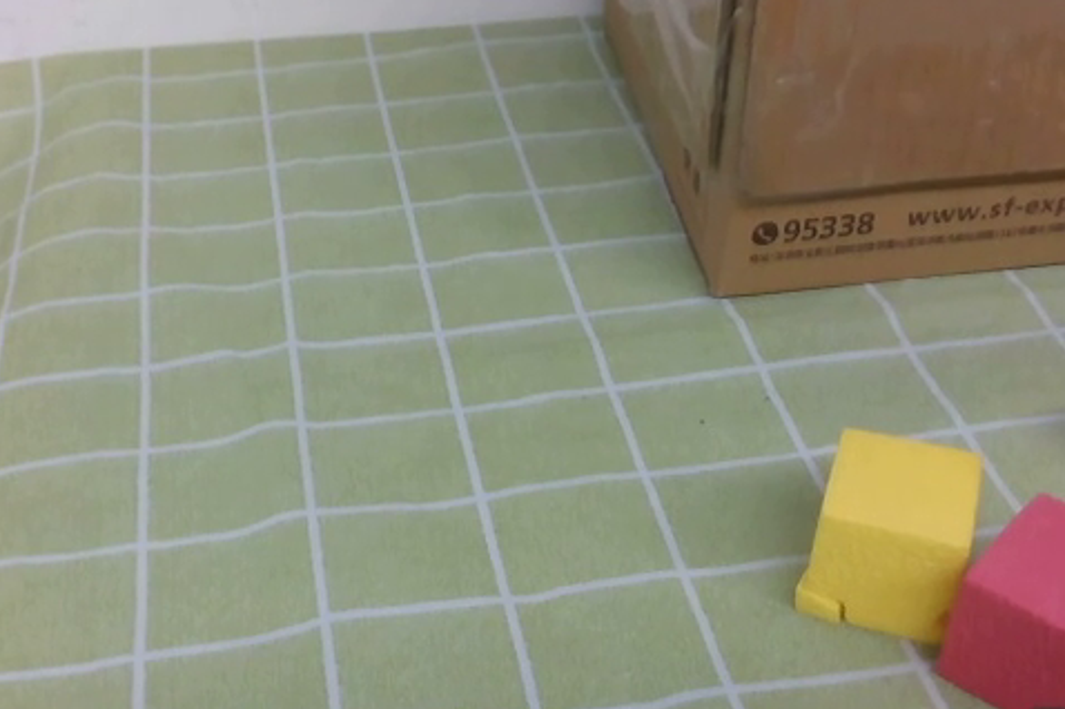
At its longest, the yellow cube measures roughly 5.1 centimetres.
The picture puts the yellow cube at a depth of 34.6 centimetres.
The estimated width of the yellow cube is 3.6 centimetres.
